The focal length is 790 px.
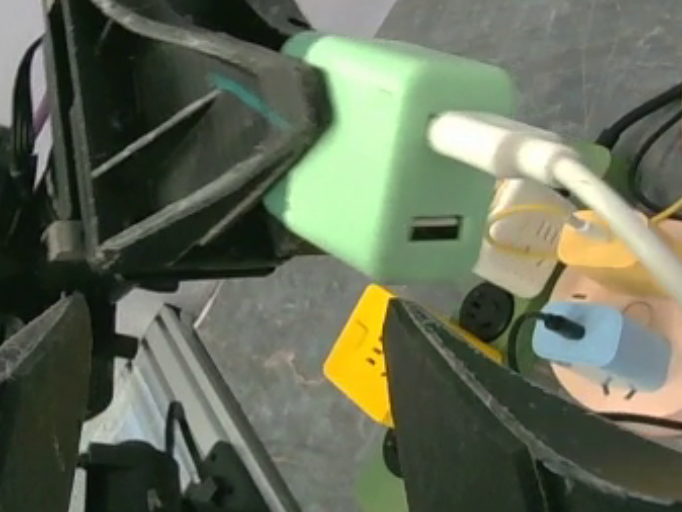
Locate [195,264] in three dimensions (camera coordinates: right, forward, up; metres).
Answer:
(-0.039, 0.208, -0.002)

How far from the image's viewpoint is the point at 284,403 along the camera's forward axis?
2.021ft

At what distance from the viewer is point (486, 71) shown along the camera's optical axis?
13.8 centimetres

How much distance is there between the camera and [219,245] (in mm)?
210

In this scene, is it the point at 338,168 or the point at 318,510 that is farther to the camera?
the point at 318,510

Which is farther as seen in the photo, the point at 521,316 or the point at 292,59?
the point at 521,316

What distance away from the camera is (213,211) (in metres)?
0.173

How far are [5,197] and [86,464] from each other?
25.7 cm

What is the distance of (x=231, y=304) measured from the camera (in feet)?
2.385

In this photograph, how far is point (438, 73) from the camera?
0.132m

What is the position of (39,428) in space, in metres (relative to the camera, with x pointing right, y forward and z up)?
(-0.042, 0.107, -0.024)

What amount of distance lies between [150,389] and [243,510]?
23.0 cm

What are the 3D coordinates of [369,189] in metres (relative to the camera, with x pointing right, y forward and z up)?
(0.005, 0.139, 0.012)

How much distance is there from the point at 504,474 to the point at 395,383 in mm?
56

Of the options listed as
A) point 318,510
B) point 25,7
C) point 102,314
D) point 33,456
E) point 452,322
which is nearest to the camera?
point 33,456

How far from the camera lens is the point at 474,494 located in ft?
0.317

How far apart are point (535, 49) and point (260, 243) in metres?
0.397

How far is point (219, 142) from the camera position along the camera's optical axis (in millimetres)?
172

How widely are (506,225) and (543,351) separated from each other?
6.6 cm

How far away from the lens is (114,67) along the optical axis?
21.1cm

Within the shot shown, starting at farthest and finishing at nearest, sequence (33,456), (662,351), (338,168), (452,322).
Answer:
(452,322) > (662,351) > (338,168) > (33,456)

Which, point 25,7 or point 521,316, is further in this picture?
point 25,7

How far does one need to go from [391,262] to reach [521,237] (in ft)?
0.929
